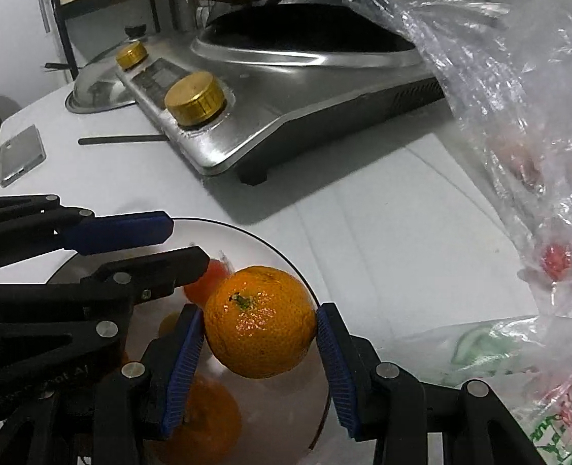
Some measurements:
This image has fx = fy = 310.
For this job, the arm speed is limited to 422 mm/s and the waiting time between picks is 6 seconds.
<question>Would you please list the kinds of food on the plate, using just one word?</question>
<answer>Fruit</answer>
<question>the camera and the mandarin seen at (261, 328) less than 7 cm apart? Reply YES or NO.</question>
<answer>NO</answer>
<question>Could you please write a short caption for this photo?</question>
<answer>A black gripper holds an orange fruit above a white plate on a white table.</answer>
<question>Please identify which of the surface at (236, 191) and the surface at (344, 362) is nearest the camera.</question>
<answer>The surface at (344, 362)</answer>
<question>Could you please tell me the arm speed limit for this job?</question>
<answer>The arm speed limit for this job is 422 mm/s.</answer>
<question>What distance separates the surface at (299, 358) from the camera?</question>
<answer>10.8 cm</answer>
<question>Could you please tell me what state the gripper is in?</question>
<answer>Closed around an orange fruit</answer>
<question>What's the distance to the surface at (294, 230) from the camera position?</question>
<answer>22.3 cm</answer>
